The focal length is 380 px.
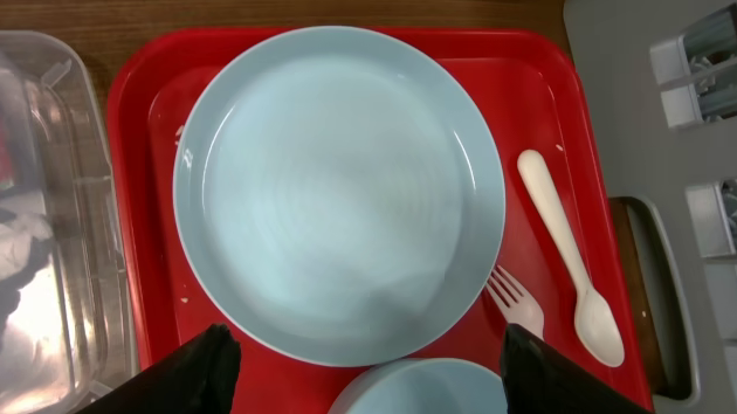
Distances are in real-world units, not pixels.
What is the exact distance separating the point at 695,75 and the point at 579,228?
0.115 meters

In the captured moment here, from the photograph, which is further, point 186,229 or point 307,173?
point 307,173

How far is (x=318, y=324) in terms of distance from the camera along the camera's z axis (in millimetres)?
206

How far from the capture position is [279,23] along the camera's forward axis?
0.734ft

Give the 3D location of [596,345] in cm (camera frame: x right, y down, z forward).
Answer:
(15.5, 9.5, 25.6)

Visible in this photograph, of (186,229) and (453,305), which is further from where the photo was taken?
(453,305)

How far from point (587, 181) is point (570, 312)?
94mm

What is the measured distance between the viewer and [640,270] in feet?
0.960

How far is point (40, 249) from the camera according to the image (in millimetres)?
166

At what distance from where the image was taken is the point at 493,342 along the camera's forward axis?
0.240m

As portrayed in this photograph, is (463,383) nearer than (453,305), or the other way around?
(463,383)

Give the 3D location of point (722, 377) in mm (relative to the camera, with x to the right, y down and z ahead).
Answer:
(228, 110, 241)

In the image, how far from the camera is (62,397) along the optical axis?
6.62 inches

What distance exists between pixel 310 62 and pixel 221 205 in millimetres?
94

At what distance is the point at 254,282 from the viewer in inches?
7.81

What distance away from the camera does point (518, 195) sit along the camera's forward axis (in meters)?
0.259

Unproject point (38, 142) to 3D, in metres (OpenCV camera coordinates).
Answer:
(-0.150, -0.029, 0.171)

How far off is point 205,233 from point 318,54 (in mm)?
116

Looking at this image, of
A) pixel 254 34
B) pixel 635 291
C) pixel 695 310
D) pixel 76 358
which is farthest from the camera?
pixel 635 291

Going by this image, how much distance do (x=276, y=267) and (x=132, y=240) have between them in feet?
0.224

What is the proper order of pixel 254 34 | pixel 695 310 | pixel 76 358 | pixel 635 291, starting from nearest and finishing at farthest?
pixel 76 358 < pixel 254 34 < pixel 695 310 < pixel 635 291

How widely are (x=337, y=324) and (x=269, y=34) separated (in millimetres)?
163

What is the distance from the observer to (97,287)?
0.173m
